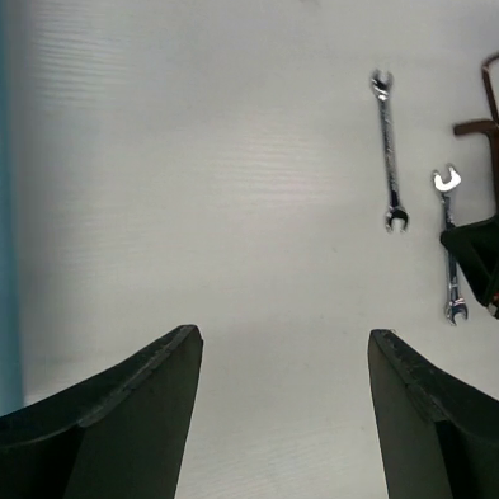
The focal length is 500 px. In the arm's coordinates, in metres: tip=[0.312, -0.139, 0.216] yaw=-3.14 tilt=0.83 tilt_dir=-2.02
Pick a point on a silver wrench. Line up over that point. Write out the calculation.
Silver wrench: at (445, 180)
Spot straight below the gripper: (165, 263)
Offset right in the image ≈ 0.222 m
Offset up in the image ≈ 0.058 m
Image right, in the arm's axes = (cos(yaw), sin(yaw)) = (cos(-3.14), sin(-3.14)) = (-1.000, -0.002)
Image up, in the arm's axes = (-sin(yaw), cos(yaw)) = (0.002, -1.000)
Move = offset right · image right + offset up · image up = 0.222 · (-1.000, -0.002) + 0.058 · (0.002, -1.000) = (-0.222, -0.058) m
New position = tip + move = (0.312, -0.139) + (-0.222, -0.058) = (0.090, -0.197) m
Distance to move = √((-0.222)² + (-0.058)²) = 0.229 m
Already lined up (within 0.02 m)? 0.229 ≥ 0.02, so no
